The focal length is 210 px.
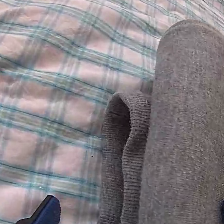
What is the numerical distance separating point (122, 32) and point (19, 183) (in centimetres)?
15.8

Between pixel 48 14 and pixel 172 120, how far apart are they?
13.5cm

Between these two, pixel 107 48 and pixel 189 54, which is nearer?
pixel 189 54

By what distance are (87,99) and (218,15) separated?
1.126ft

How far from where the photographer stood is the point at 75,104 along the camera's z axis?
14.4 cm

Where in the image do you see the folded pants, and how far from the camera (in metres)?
(208, 155), 0.092 metres

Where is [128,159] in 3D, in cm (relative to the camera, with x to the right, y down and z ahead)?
(0.9, 2.5, 10.9)

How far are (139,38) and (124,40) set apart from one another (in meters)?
0.020

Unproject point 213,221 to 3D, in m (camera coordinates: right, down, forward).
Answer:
(0.050, 0.054, 0.083)

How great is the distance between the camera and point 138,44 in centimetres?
19.5

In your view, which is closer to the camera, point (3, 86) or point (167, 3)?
point (3, 86)

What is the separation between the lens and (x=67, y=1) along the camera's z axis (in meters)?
0.174

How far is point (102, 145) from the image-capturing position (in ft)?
0.466

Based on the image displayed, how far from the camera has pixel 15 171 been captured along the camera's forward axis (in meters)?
0.111

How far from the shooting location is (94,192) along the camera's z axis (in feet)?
0.415

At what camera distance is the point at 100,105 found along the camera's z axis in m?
0.151

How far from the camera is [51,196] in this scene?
0.105 m

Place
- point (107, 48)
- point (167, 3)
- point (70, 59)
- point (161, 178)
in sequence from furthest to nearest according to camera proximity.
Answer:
point (167, 3), point (107, 48), point (70, 59), point (161, 178)
